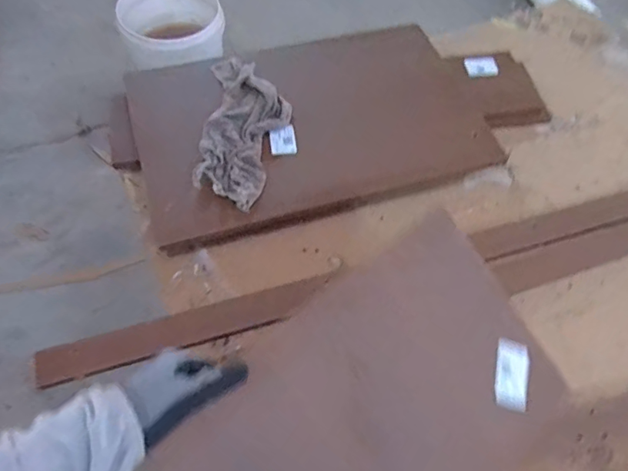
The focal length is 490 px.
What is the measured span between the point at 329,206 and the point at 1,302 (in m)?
0.96

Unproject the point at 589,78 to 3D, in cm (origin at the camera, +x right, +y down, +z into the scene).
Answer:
(54.6, -31.1, 96.6)

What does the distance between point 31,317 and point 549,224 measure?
46.67 inches

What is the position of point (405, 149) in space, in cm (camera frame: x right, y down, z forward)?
(14.8, -13.8, 78.5)

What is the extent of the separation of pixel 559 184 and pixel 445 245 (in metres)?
0.40

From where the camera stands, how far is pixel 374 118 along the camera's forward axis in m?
0.81

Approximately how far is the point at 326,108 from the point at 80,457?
62.0 cm

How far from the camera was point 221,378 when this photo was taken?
43.5 cm

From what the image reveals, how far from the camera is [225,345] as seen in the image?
0.68 metres

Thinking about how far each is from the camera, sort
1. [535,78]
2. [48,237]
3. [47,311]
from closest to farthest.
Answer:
[535,78]
[47,311]
[48,237]

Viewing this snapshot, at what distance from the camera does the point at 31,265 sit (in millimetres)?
1330

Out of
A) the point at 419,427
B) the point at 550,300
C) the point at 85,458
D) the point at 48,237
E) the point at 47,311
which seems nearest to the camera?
the point at 85,458

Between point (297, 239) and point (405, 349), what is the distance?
0.947ft

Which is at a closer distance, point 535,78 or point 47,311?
point 535,78

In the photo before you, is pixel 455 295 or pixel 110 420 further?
pixel 455 295

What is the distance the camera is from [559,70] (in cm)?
97.9

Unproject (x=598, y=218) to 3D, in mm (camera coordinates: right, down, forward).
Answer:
(470, -29, 803)

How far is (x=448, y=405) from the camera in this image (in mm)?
533

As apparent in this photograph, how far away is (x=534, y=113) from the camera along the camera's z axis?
88.2 centimetres

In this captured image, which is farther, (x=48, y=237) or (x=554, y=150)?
(x=48, y=237)

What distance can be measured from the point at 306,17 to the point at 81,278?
4.878ft

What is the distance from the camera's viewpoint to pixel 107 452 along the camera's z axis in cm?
37.0

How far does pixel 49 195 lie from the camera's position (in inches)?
56.66
